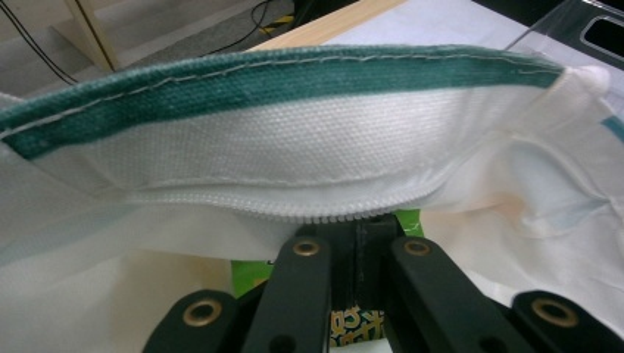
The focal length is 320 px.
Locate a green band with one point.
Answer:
(293, 81)

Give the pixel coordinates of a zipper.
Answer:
[317,214]

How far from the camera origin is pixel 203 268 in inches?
9.11

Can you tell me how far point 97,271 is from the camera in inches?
8.87

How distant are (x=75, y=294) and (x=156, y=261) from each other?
5.4 cm

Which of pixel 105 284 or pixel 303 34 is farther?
pixel 303 34

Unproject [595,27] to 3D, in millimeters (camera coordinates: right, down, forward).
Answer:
(355, -188, 398)

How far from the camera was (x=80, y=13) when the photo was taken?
1.134 m

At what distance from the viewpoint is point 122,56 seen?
138.3cm

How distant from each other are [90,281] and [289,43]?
34.4cm

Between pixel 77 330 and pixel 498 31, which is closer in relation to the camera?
pixel 77 330

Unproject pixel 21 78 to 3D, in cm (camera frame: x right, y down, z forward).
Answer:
(-110.7, -37.4, 120.8)

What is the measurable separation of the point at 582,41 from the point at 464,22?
0.147 meters

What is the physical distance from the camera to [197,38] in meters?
1.502

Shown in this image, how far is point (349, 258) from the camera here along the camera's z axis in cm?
8.2

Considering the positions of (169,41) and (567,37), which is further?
(169,41)

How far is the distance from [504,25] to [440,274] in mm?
528

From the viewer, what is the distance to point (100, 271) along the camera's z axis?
22.6 cm

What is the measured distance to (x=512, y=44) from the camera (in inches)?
16.93
